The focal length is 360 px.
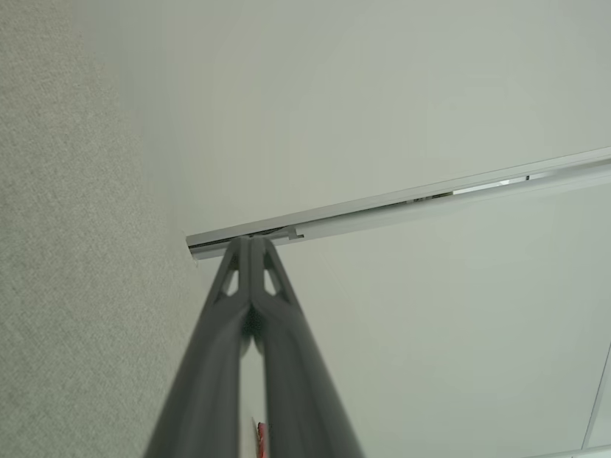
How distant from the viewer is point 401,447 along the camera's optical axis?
50.43 inches

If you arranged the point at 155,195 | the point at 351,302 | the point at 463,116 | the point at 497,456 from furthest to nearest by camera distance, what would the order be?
the point at 497,456 → the point at 351,302 → the point at 463,116 → the point at 155,195

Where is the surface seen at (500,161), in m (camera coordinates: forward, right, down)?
(0.788, 0.397, -0.139)

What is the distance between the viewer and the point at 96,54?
0.989ft

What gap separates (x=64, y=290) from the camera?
204mm

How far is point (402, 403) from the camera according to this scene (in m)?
1.164

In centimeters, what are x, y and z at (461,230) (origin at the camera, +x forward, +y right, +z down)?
(87.0, 35.1, 0.4)

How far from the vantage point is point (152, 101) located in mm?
669

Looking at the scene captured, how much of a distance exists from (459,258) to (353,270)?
0.249 meters

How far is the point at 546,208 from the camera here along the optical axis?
2.775ft

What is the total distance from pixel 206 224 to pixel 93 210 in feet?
1.887

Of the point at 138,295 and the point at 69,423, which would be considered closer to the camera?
the point at 69,423

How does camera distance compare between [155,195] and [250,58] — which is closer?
[155,195]

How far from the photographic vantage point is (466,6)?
2.083ft

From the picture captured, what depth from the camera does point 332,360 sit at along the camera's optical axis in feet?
3.470

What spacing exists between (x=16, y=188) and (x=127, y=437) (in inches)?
7.17

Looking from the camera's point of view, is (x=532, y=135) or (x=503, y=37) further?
(x=532, y=135)

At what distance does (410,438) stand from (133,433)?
1247 millimetres

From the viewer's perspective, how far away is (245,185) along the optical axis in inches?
30.46

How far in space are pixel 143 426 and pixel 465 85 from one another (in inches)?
29.17

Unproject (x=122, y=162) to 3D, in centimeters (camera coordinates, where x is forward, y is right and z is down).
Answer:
(30.9, -16.6, -6.1)

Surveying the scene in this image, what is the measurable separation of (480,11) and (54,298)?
2.473ft

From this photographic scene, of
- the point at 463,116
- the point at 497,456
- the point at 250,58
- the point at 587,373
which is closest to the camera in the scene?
the point at 250,58
